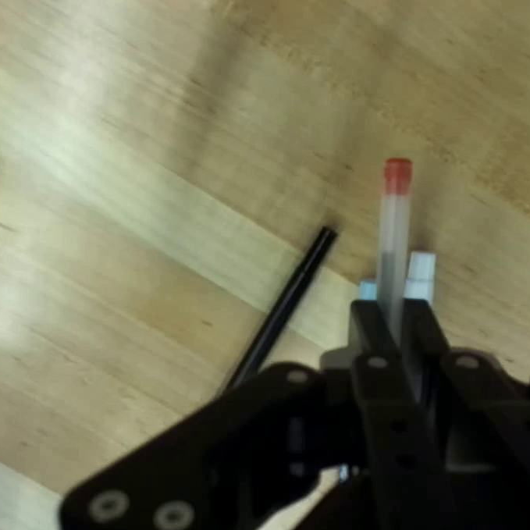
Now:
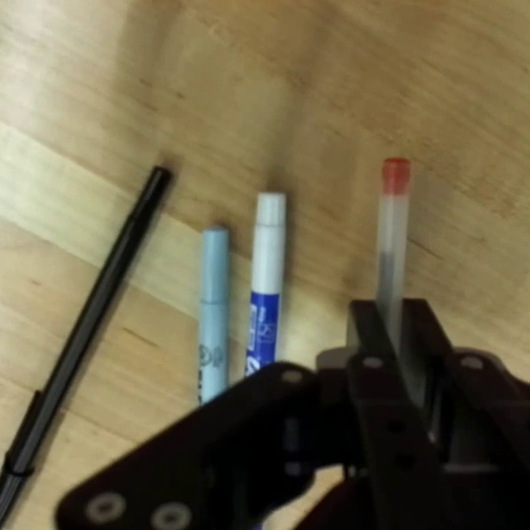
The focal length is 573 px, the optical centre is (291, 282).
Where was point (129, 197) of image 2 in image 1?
[296, 252]
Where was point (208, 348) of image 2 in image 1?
hidden
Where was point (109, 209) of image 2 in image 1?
[278, 262]
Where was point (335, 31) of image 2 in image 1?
[485, 117]
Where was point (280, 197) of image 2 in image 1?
[432, 256]
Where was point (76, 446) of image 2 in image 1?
hidden
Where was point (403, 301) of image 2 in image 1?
on the gripper
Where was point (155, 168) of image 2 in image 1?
[323, 229]
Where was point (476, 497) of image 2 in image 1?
on the gripper
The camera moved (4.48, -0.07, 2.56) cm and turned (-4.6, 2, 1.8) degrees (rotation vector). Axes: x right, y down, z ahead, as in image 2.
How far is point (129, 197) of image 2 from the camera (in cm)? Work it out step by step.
Same point in image 1: (296, 252)
Lens distortion: small
Without the rotation = (296, 252) rotated by (4.6, -2, -1.8) degrees = (274, 206)
Shift in x = 274 − 129 = 145 px
Pixels from centre = 274 − 291 = -17 px
Depth = (focal length × move right − pixels from centre × move ahead) ÷ shift = (573 × 4.48 − (-17) × 2.56) ÷ 145 = (2567.04 − (-43.52)) ÷ 145 = 2610.56 ÷ 145 = 18.0 cm
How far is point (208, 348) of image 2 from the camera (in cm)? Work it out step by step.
Same point in image 1: hidden, so can't triangulate
Estimated depth ≈ 18.3 cm
